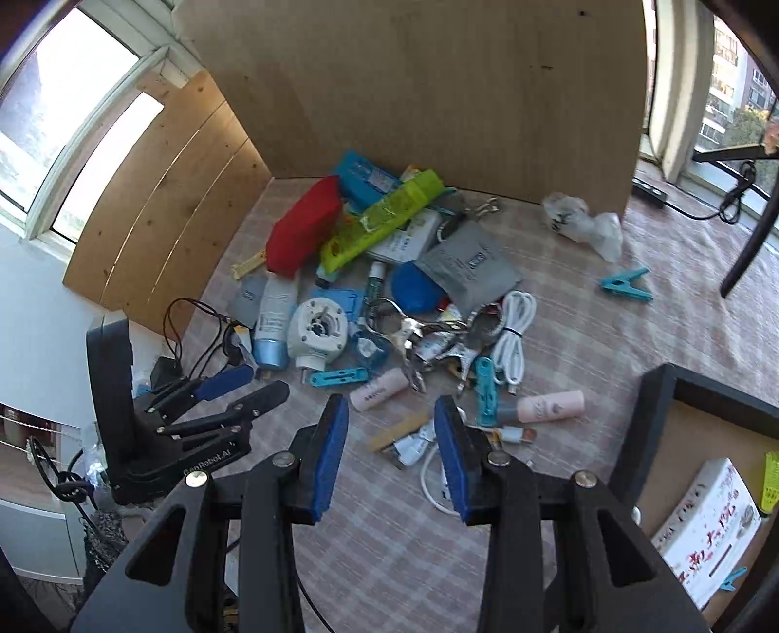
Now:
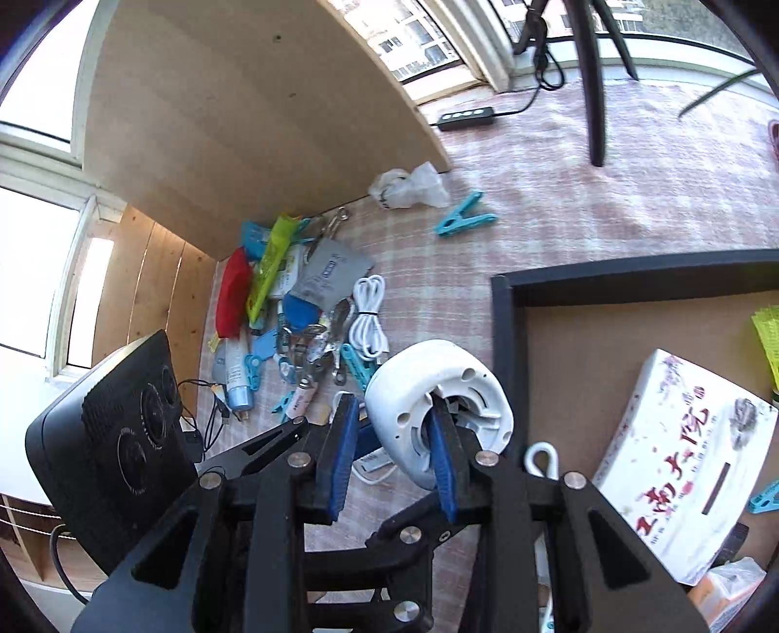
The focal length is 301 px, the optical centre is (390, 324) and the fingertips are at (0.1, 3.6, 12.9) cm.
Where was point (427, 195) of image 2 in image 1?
[603, 243]
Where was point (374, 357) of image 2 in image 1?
[510, 383]
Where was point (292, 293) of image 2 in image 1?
[420, 267]
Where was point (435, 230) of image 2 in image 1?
[599, 280]
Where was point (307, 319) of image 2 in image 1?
[421, 301]
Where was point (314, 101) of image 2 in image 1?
[561, 89]
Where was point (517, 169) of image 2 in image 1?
[672, 263]
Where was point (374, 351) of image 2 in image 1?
[512, 377]
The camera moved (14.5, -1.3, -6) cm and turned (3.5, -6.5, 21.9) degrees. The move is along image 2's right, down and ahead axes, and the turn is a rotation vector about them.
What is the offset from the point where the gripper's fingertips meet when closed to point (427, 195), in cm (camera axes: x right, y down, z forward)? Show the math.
Same point in image 1: (603, 243)
Lens distortion: too large to triangulate
Depth ≈ 26.1 cm
Right of the camera ≈ 3.5 cm
Down from the camera ≈ -12.1 cm
From the fingertips = (right, down, depth) - fingertips = (3.5, -12.1, 26.1) - (0.1, 3.6, 12.9) = (3.4, -15.7, 13.2) cm
Would the fingertips close on that exact spot? no
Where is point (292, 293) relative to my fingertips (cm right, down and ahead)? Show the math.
Same point in image 1: (420, 267)
Lens distortion: small
Without the rotation = (420, 267) rotated by (-3.5, 6.5, -21.9) degrees = (433, 271)
Disparity in x = 433 - 292 = 141 px
Pixels from centre = 433 - 390 = 43 px
Depth = (focal length × move right - pixels from centre × move ahead) / disparity = (301 × 14.5 - 43 × (-6)) / 141 = (4364.5 - (-258)) / 141 = 4622.5 / 141 = 32.8 cm
Right of the camera ≈ -11.1 cm
Down from the camera ≈ -3.5 cm
From the fingertips = (right, down, depth) - fingertips = (-11.1, -3.5, 32.8) - (0.1, 3.6, 12.9) = (-11.2, -7.1, 19.9) cm
Would the fingertips close on that exact spot? no
